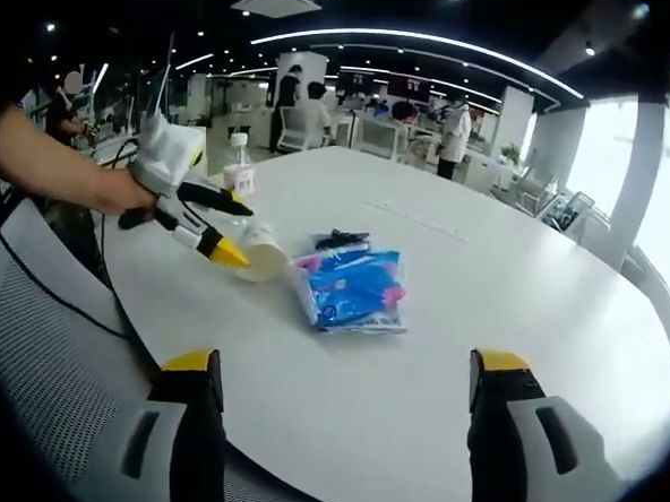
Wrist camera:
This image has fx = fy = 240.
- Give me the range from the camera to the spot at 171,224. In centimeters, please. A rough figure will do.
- Maybe 21 centimeters.
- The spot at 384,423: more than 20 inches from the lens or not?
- No
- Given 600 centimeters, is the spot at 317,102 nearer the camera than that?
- Yes
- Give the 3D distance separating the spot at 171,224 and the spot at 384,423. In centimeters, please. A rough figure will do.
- Close to 30 centimeters.
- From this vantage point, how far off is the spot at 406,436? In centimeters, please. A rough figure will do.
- About 17 centimeters from the camera.
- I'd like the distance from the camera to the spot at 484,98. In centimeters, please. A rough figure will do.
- That's 391 centimeters.
